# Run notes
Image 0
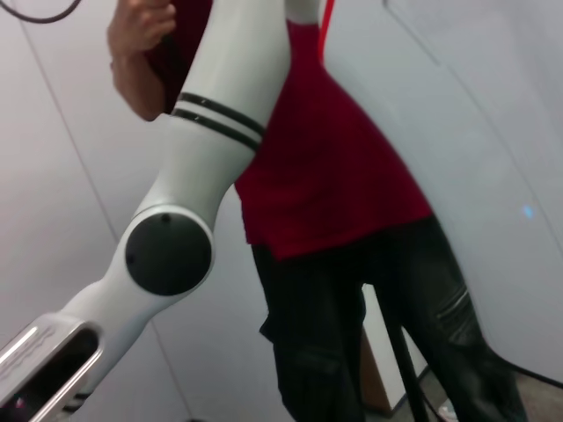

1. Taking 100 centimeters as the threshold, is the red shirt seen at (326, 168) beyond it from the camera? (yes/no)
No
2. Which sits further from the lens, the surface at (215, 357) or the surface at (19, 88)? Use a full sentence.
As for the surface at (19, 88) and the surface at (215, 357), the farther away is the surface at (215, 357).
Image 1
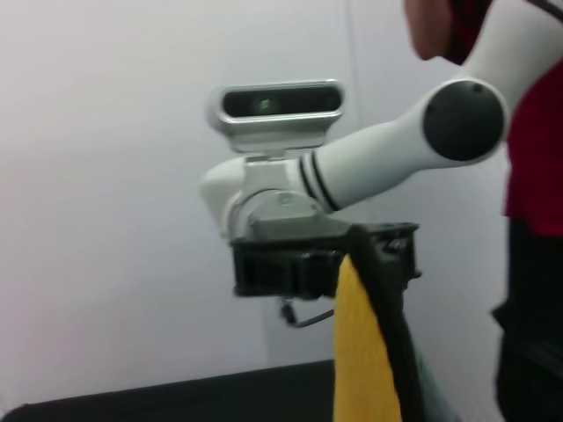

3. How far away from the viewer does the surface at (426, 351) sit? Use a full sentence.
The z-distance from the camera to the surface at (426, 351) is 120.0 centimeters.
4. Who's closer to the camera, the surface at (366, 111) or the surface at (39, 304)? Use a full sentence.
Between the surface at (366, 111) and the surface at (39, 304), the lens is nearest to the surface at (39, 304).
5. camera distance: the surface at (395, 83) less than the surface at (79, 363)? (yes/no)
No
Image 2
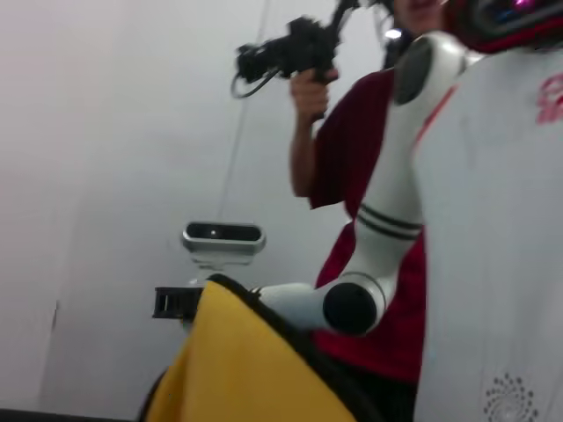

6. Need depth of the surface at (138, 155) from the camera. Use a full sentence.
The distance between the camera and the surface at (138, 155) comes out to 119.8 centimeters.
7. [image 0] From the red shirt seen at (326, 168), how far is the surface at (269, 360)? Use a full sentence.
The surface at (269, 360) lies at a distance from the red shirt seen at (326, 168) of about 69.4 centimeters.
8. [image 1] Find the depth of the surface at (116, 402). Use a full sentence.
The depth of the surface at (116, 402) is 75.6 centimeters.
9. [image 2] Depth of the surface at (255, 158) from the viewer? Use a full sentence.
The surface at (255, 158) sits 135.8 centimeters from the camera.
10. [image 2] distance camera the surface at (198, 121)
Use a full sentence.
The surface at (198, 121) sits 127.1 centimeters from the camera.
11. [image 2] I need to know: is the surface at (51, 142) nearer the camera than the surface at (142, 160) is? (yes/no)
Yes
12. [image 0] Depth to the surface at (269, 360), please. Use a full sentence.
From the look of it, the surface at (269, 360) is 138.2 centimeters from the camera.
